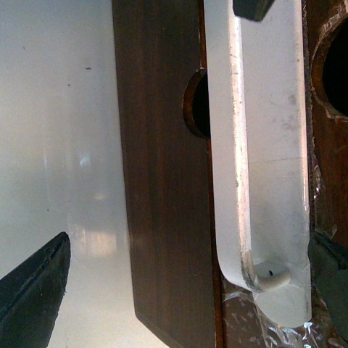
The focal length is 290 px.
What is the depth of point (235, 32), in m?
0.10
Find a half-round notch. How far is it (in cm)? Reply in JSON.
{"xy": [196, 105], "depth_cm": 16.3}
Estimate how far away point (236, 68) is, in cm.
10.1
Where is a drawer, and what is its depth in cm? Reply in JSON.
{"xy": [157, 182], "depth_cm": 20.5}
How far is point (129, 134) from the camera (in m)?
0.24
